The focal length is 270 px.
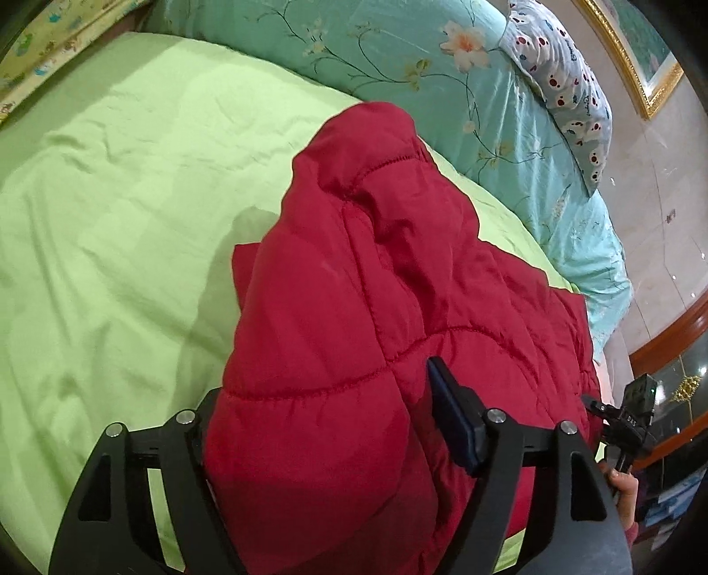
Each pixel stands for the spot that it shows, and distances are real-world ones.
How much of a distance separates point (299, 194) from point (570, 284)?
107.6 centimetres

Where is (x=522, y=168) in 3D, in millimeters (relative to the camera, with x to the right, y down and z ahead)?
(429, -288, 498)

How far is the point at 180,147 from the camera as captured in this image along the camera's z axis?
20.8cm

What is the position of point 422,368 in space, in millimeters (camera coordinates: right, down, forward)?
(33, 32, 106)

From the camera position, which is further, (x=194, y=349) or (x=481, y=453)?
(x=194, y=349)

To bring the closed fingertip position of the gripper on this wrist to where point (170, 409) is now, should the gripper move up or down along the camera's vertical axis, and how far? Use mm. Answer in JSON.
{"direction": "down", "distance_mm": 31}

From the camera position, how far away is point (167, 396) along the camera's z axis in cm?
12.1

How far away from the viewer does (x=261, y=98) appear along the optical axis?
29.7 cm

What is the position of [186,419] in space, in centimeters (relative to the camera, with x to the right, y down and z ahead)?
(-4.9, 4.1, 7.0)

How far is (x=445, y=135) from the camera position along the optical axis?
46.4 centimetres

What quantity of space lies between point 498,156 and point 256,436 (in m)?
0.65

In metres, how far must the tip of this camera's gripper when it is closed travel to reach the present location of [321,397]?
0.05

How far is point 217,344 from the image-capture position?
0.15 m

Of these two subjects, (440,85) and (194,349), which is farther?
(440,85)

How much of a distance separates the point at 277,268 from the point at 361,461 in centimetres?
7.4

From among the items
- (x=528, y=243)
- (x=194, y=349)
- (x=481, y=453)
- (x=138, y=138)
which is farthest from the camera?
(x=528, y=243)

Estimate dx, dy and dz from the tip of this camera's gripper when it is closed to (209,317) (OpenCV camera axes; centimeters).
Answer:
(-8.4, -1.8, 2.9)

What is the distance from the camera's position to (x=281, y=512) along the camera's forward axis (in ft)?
0.19

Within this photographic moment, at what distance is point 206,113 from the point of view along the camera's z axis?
0.793 ft

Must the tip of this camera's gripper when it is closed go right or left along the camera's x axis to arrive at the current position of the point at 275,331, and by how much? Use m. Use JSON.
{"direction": "left", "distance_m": 0.021}

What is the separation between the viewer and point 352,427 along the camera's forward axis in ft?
0.26

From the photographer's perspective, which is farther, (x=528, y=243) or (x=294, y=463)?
(x=528, y=243)

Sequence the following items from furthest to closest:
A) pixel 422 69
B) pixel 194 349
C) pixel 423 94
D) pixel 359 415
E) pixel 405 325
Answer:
1. pixel 423 94
2. pixel 422 69
3. pixel 194 349
4. pixel 405 325
5. pixel 359 415

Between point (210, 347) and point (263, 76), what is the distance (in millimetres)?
407

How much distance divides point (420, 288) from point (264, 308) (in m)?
0.07

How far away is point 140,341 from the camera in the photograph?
126 millimetres

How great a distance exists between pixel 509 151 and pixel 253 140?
0.53 m
